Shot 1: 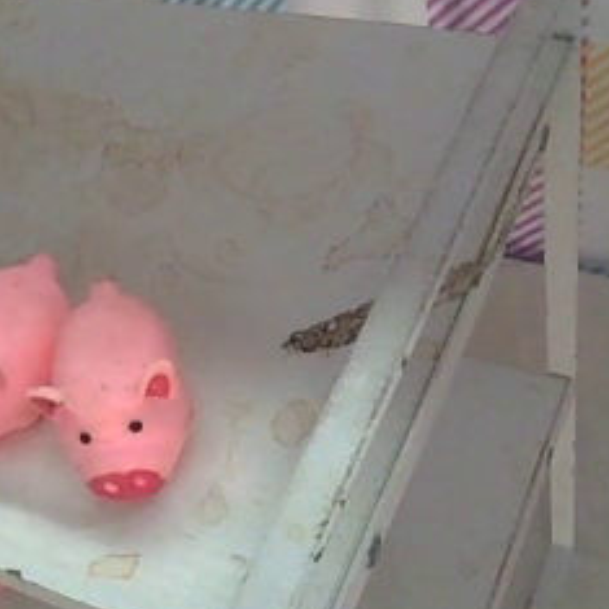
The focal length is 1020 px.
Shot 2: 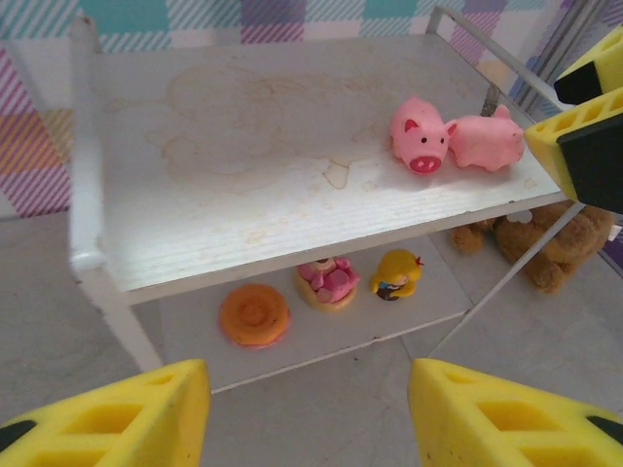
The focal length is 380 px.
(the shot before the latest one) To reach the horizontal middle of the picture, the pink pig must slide right.
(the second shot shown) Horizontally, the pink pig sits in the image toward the right.
